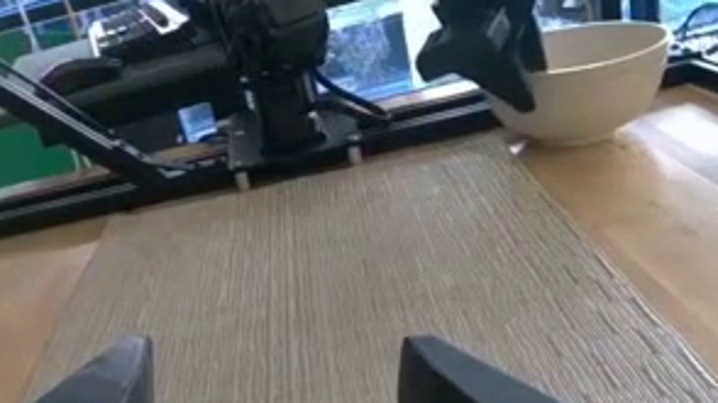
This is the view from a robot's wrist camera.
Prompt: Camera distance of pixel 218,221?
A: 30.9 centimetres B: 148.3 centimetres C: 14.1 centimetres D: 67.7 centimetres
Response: D

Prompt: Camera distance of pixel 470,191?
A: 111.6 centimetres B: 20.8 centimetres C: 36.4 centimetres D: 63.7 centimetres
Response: D

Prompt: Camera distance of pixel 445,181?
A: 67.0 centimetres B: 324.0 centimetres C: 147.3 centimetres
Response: A

